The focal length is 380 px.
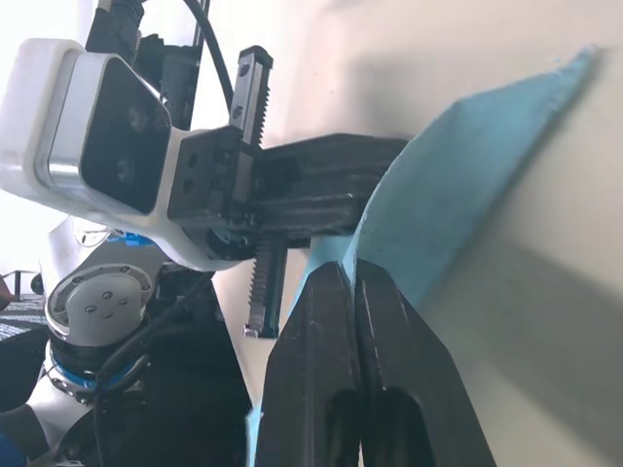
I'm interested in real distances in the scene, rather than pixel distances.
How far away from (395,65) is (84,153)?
0.12m

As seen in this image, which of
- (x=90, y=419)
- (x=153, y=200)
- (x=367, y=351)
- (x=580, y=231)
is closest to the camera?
(x=367, y=351)

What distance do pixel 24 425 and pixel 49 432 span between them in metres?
0.02

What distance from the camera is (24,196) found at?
4.05 inches

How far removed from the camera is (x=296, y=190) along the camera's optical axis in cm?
14.1

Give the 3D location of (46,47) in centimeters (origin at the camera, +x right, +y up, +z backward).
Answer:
(-7.2, 5.0, -10.2)

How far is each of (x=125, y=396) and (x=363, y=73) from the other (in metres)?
0.27

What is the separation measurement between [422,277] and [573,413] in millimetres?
49

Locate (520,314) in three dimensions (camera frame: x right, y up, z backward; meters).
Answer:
(0.054, -0.022, -0.098)

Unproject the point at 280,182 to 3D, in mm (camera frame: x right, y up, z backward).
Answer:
(-12, 18, -146)

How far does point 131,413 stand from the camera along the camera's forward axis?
0.27 metres

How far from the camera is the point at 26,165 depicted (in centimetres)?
9.8

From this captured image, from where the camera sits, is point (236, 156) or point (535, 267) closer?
point (535, 267)

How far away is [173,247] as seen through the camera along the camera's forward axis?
0.475 feet

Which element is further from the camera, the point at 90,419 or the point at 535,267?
the point at 90,419

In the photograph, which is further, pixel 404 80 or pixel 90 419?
pixel 90 419

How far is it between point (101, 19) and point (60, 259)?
140mm

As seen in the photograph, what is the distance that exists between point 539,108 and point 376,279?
62mm

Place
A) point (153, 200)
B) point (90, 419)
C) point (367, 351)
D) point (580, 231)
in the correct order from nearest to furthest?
point (367, 351) < point (580, 231) < point (153, 200) < point (90, 419)

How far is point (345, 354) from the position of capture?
0.06m

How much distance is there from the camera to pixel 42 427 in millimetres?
268

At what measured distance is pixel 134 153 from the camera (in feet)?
0.40

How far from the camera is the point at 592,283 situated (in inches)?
3.40
